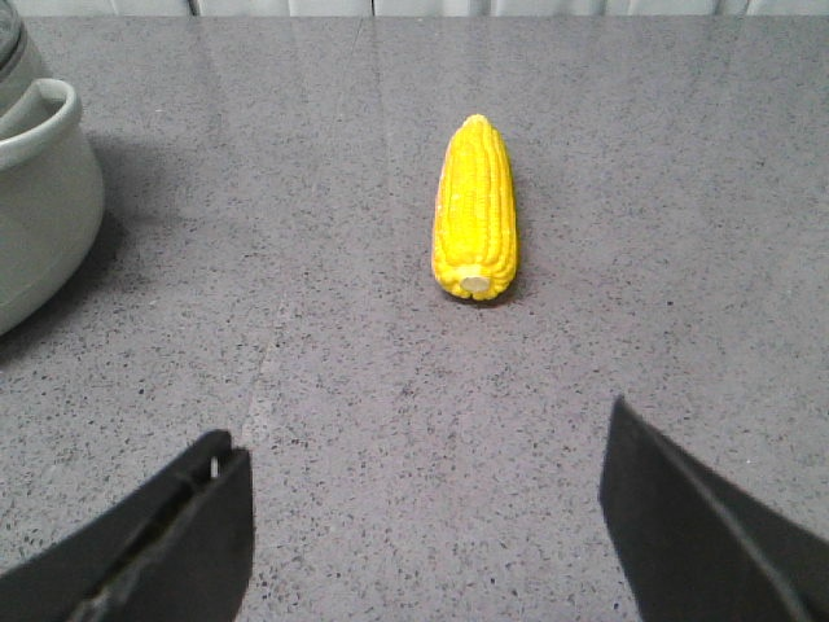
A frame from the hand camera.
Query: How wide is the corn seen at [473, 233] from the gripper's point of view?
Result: 48 mm.
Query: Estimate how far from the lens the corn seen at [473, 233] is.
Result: 369 mm.
